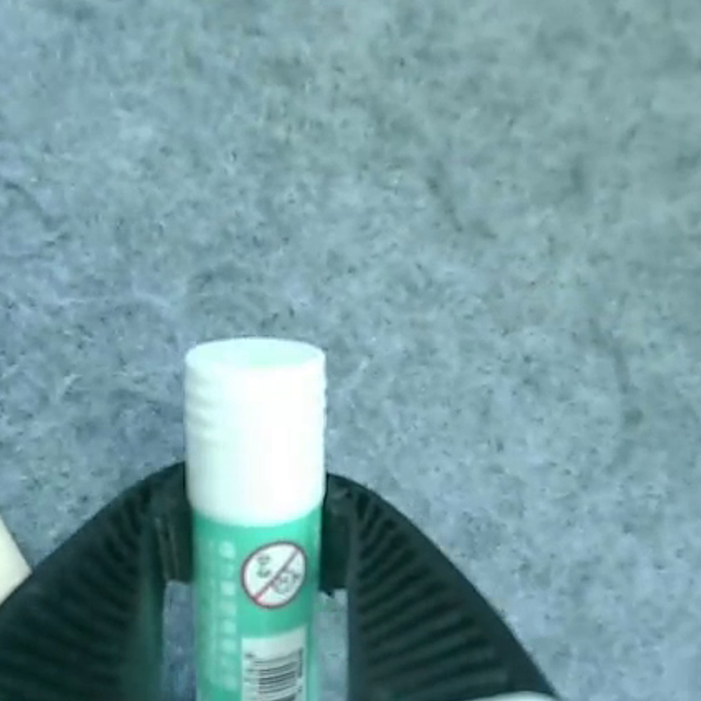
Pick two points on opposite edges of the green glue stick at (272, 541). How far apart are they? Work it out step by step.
Real size: about 1.9 cm
Endpoints: (195, 541), (319, 541)
Apparent size = 319 - 195 = 124 px
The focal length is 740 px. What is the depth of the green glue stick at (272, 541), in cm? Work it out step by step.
Distance = focal length * real size / apparent size = 740 * 1.9 / 124 = 11.3 cm
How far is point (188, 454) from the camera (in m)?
0.119
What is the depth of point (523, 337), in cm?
15.8
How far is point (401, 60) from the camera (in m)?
0.153
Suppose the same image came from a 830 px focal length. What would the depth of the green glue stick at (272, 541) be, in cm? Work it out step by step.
Distance = focal length * real size / apparent size = 830 * 1.9 / 124 = 12.7 cm
